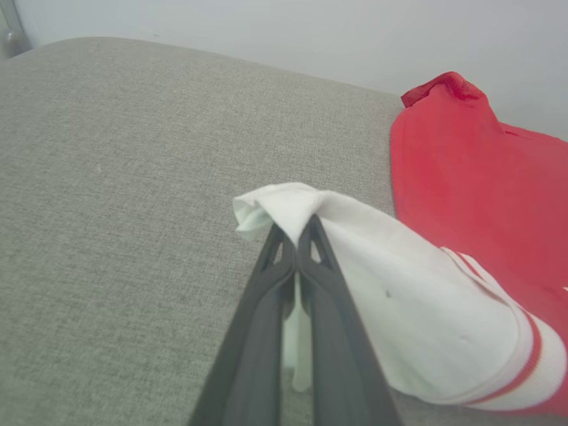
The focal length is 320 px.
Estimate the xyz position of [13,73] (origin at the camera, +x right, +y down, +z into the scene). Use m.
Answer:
(-0.246, -0.127, 0.289)

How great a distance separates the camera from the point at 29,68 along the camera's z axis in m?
0.298

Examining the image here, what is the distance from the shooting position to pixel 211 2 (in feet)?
1.685

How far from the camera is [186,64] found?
33.5 cm

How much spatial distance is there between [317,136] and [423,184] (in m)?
0.094

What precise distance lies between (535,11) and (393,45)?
216 millimetres

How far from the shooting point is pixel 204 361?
0.141 meters

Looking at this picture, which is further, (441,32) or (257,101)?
(441,32)

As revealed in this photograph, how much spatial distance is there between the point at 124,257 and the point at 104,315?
0.030m

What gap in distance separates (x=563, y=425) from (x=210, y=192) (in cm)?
22.5

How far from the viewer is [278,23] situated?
0.515 meters

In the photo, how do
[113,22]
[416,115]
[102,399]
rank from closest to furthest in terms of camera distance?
[102,399] → [416,115] → [113,22]

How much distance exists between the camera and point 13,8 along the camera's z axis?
579 millimetres

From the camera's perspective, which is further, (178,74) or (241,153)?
(178,74)

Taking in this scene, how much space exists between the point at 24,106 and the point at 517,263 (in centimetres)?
37.6

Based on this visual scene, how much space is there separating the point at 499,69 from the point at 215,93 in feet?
1.604

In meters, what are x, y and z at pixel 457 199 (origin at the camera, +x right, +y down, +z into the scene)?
(0.128, -0.010, 0.224)

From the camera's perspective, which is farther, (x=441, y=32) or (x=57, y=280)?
(x=441, y=32)

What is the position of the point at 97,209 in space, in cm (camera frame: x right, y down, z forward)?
(-10.6, -0.2, 18.6)

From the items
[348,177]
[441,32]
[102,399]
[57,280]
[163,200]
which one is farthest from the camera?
[441,32]

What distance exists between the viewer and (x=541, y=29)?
43.6 cm

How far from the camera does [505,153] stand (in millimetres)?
275

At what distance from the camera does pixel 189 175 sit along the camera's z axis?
211mm
